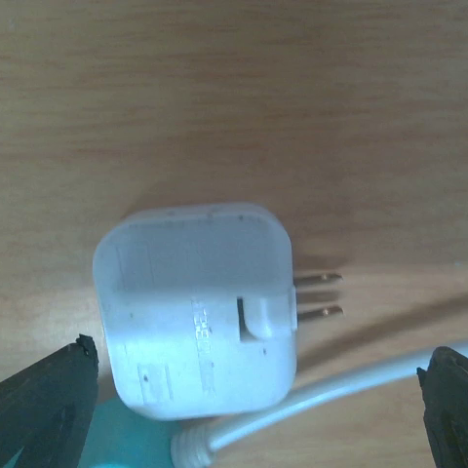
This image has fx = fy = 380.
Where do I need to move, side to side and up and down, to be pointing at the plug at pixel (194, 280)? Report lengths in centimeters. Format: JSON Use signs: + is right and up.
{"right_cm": -1.9, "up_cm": 1.2}
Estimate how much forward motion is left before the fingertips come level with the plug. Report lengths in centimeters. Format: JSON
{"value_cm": 2.0}
